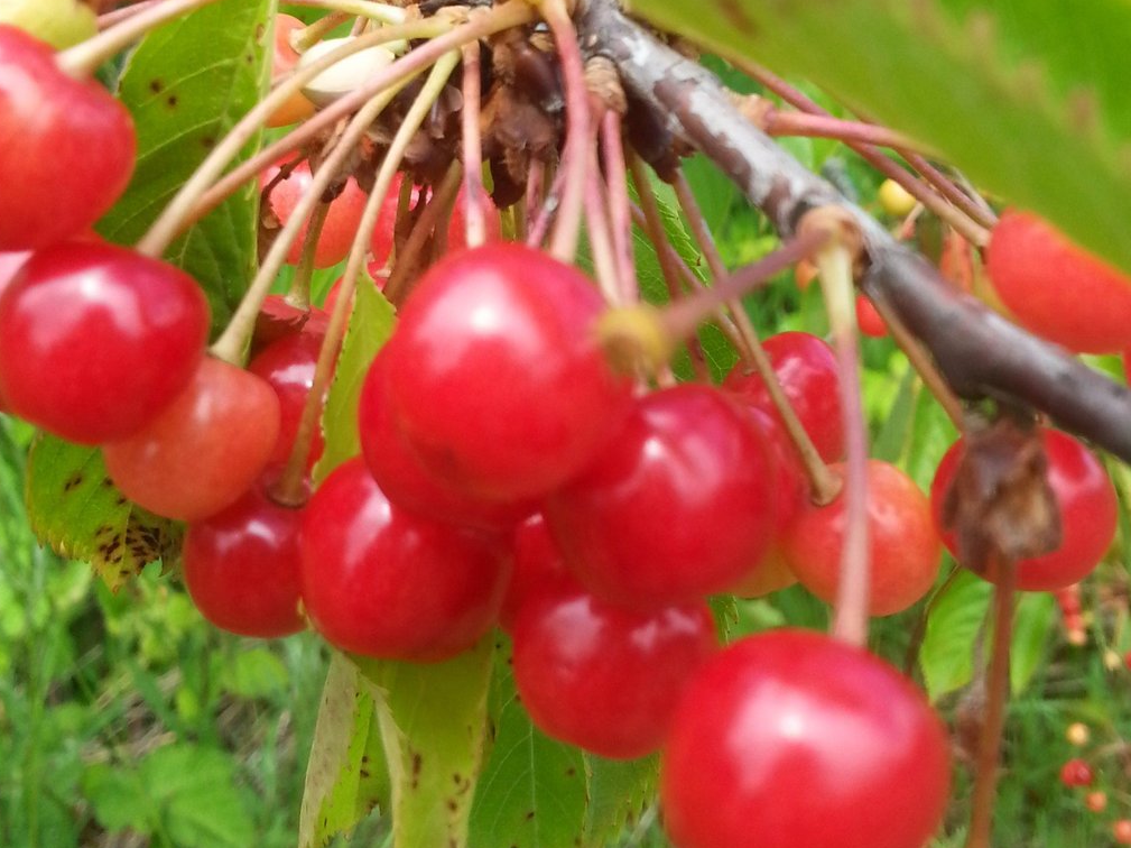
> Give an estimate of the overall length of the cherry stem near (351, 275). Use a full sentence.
At its longest, the cherry stem near (351, 275) measures roughly 4.0 cm.
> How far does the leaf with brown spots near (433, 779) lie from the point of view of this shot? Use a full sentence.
The camera sees the leaf with brown spots near (433, 779) at a depth of 14.3 cm.
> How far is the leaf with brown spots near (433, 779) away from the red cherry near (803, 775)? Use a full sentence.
From the leaf with brown spots near (433, 779) to the red cherry near (803, 775) it is 4.9 cm.
